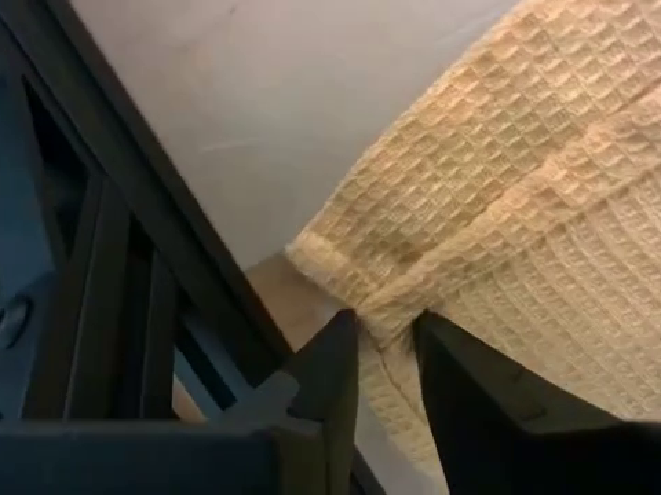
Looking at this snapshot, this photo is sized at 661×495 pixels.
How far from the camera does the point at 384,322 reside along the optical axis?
115 millimetres

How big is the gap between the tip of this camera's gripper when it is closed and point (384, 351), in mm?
12

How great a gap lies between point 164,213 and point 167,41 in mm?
43

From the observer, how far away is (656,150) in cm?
8.4

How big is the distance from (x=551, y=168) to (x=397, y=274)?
1.68 inches

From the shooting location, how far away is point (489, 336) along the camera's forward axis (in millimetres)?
111

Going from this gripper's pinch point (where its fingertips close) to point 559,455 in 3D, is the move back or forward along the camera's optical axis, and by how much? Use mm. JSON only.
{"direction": "back", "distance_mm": 64}

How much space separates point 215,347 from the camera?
114mm

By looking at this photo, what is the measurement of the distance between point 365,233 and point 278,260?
1.12 inches

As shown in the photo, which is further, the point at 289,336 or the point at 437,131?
the point at 289,336

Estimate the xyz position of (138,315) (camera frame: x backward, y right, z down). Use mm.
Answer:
(-99, -42, 15)

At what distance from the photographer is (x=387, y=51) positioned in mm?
95

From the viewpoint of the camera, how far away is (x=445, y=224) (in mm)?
104

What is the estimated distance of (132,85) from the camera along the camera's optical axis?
12.1cm

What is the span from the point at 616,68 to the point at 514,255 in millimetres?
42

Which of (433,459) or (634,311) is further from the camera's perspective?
(433,459)

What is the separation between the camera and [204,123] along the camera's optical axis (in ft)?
0.385

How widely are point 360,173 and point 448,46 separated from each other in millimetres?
33

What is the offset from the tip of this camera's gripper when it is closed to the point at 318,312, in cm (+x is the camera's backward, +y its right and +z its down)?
(-1.8, -1.8, -0.2)

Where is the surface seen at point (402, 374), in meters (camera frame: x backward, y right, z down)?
(-0.119, 0.020, 0.034)

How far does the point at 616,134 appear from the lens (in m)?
0.086

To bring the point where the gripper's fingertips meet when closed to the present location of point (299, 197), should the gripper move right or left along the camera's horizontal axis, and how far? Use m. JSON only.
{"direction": "left", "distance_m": 0.023}

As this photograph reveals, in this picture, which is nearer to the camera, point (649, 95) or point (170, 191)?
point (649, 95)

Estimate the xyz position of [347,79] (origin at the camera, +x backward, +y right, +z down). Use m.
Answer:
(-0.100, 0.004, -0.038)

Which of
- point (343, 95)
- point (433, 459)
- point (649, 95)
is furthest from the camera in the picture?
point (433, 459)

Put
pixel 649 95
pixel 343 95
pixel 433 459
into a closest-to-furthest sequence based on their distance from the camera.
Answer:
pixel 649 95 → pixel 343 95 → pixel 433 459

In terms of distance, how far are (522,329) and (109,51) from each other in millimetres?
128
